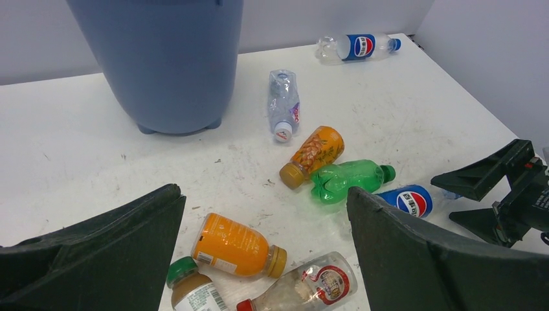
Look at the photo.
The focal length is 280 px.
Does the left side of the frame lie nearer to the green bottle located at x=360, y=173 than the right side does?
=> no
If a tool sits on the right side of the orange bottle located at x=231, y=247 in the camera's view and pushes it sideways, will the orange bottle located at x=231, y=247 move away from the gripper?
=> yes
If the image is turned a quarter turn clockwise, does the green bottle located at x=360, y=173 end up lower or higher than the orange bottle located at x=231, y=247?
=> lower
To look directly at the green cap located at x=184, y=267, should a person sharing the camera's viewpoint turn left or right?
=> left
